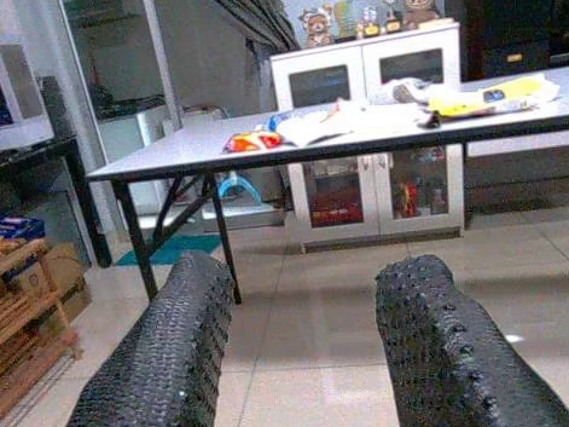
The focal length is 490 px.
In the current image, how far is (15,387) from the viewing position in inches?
55.80

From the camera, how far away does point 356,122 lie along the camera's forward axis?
104.2 cm

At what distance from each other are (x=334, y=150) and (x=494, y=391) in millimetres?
906

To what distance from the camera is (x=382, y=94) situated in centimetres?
112.4

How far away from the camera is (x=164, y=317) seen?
0.072m

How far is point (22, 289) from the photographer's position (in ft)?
5.405

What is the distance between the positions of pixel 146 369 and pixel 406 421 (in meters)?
0.051

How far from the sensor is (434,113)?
941 mm

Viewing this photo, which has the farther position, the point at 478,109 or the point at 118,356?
the point at 478,109

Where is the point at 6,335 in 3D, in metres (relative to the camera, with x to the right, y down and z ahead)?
(-0.787, 0.345, 1.346)

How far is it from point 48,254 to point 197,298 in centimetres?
196.3

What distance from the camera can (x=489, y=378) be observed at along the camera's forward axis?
6.3 cm

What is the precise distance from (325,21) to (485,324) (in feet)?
7.102

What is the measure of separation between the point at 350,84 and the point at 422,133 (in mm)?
1077

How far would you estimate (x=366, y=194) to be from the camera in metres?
2.022

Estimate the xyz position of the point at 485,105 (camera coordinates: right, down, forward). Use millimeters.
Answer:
(373, -200, 932)

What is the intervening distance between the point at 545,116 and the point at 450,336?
0.933 metres

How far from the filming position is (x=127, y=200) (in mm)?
1121

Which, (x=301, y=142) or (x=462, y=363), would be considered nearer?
(x=462, y=363)

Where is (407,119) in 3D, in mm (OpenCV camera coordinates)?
(244, -187, 993)
